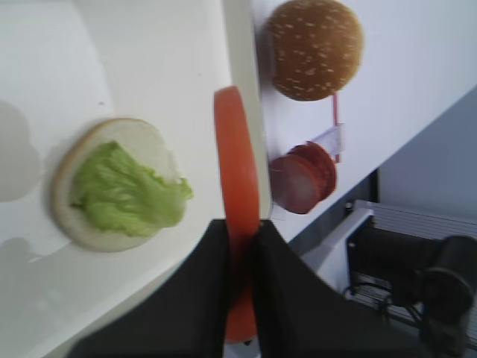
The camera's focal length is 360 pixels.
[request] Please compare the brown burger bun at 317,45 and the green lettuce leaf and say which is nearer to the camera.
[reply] The green lettuce leaf.
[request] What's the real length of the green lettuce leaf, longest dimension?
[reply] 75 mm.
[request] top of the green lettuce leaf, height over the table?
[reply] 42 mm.
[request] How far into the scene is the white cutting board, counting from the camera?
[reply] 224 mm.
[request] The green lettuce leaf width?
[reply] 47 mm.
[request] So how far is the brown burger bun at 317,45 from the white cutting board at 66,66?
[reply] 188 mm.
